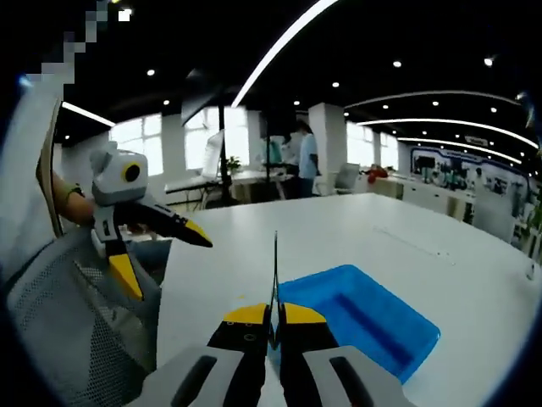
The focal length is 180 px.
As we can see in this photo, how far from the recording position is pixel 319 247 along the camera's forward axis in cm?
39.7

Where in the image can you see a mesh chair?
[77,315]

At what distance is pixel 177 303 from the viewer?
0.215 metres

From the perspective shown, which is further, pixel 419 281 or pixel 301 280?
pixel 419 281

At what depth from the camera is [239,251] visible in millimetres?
383

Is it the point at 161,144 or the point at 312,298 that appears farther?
the point at 161,144

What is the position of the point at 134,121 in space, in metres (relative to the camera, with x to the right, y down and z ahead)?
(-3.268, -2.251, 2.806)

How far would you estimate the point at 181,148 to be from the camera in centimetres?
356.6

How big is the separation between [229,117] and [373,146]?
181.75 inches

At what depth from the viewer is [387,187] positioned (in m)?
2.451

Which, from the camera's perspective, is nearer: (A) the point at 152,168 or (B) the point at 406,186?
(B) the point at 406,186

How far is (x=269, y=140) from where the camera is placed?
1791 millimetres

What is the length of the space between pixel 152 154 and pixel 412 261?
460.1 cm

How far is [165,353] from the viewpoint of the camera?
13.1cm

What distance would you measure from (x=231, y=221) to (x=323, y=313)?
436 millimetres

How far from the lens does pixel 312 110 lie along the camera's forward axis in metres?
3.728

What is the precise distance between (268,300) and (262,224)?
0.322 metres

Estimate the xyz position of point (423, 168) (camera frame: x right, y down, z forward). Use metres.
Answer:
(4.055, -1.331, 3.463)
